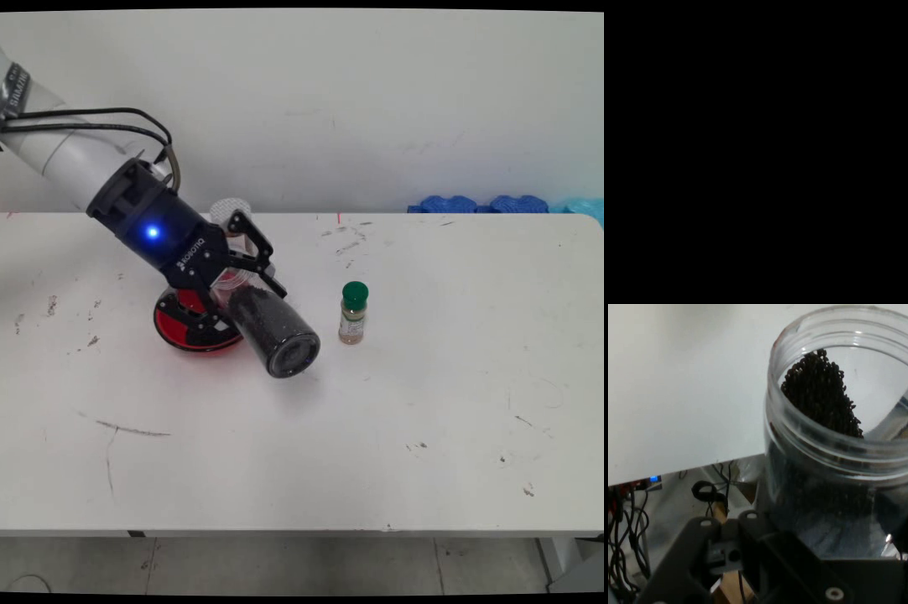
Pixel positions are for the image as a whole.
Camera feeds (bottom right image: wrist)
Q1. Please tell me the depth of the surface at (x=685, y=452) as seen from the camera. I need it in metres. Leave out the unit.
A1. 0.409

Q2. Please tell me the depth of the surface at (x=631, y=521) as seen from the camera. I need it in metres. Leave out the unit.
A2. 0.707

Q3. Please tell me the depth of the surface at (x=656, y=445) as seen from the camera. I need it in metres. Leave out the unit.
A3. 0.372

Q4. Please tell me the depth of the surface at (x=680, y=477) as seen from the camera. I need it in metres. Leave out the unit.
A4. 1.487

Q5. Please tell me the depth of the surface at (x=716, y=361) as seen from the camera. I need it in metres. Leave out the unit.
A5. 0.347

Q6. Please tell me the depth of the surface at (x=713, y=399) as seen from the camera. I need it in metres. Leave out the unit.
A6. 0.380

